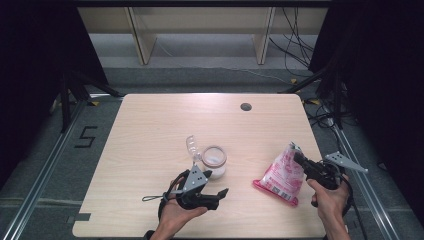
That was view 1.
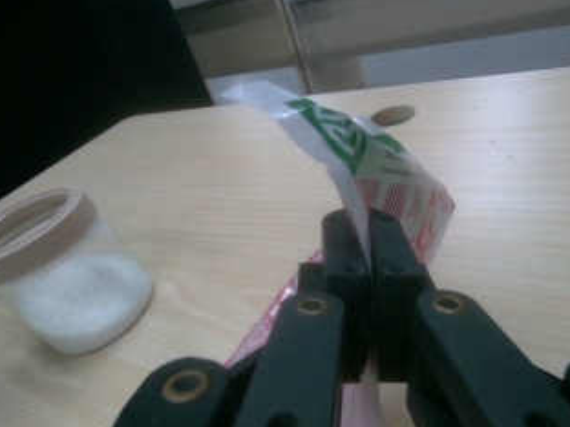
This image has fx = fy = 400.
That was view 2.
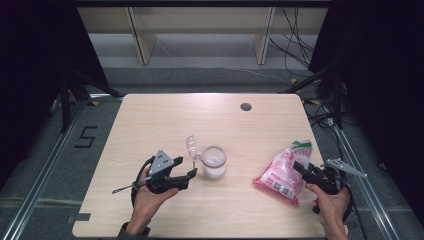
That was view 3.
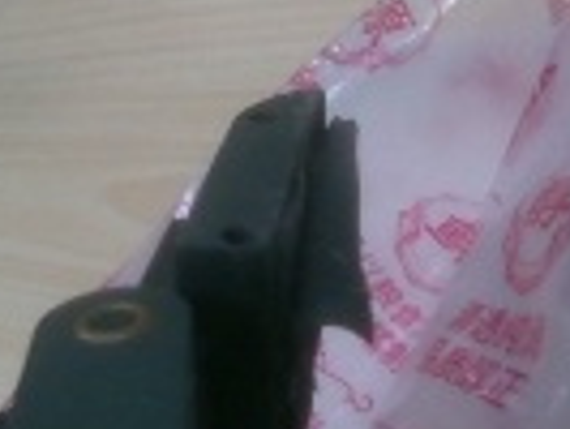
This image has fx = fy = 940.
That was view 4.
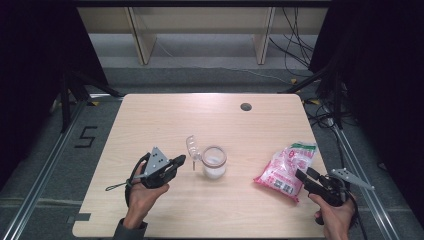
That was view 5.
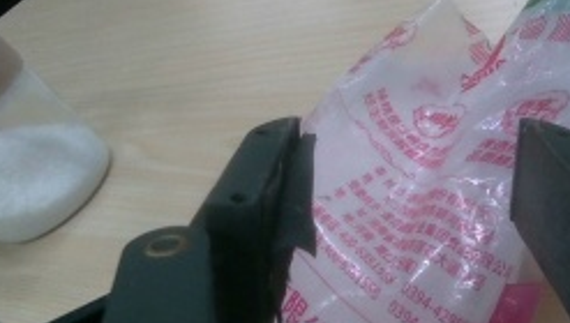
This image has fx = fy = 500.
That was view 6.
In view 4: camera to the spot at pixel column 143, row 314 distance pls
Roughly 73 mm.
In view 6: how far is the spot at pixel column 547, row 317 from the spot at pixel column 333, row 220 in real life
~80 mm
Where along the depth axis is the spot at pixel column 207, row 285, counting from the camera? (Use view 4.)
I'd estimate 74 mm.
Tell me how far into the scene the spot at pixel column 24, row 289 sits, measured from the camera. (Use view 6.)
That's 284 mm.
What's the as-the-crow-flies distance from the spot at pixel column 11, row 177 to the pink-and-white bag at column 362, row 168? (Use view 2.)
Looks like 1204 mm.
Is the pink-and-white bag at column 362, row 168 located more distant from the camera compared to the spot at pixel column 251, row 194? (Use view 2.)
no
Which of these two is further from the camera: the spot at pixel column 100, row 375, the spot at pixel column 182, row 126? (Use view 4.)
The spot at pixel column 182, row 126 is deeper.
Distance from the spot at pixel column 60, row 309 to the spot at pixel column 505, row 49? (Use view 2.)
Somewhere around 2376 mm.
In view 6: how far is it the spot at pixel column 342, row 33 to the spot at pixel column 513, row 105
Roughly 194 mm.
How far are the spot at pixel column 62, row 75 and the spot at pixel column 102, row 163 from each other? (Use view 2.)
Looks like 763 mm.
